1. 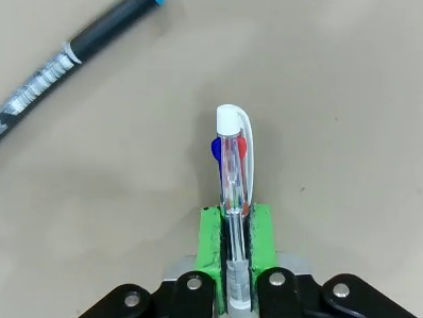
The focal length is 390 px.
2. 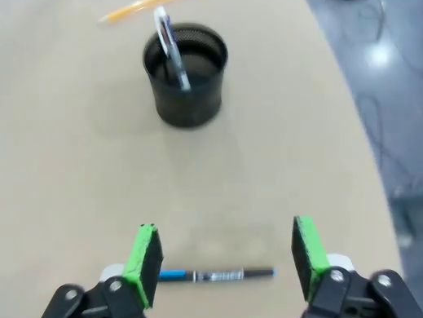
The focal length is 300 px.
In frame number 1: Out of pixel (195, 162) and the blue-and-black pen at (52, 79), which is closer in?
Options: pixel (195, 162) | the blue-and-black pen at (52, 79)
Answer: the blue-and-black pen at (52, 79)
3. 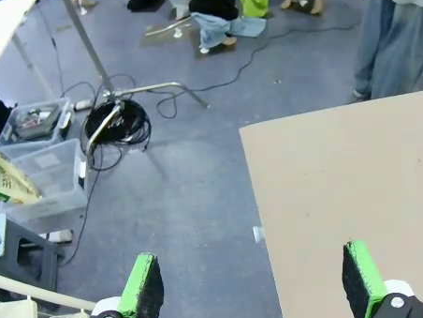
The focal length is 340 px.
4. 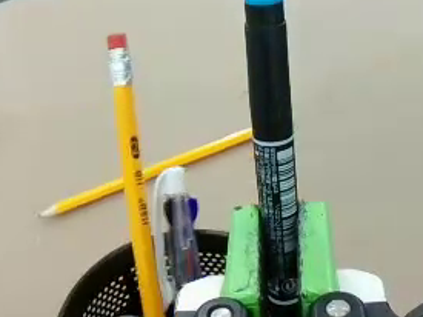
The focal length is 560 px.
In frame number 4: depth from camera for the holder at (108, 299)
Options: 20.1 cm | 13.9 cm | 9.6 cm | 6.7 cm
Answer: 20.1 cm
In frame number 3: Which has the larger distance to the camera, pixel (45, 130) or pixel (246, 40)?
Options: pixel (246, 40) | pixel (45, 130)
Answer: pixel (246, 40)
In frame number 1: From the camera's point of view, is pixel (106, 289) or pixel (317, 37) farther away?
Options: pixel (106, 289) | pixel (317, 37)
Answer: pixel (106, 289)
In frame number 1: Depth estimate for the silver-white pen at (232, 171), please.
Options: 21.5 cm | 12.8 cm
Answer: 12.8 cm
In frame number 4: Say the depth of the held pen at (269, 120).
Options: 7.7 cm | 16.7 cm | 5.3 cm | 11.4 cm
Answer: 11.4 cm
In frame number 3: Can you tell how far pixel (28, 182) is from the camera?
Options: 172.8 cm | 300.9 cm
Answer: 172.8 cm
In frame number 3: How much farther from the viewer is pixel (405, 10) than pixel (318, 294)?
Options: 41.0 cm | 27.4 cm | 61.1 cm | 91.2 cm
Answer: 61.1 cm
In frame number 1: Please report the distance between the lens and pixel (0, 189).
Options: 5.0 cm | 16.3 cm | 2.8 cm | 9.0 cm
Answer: 16.3 cm
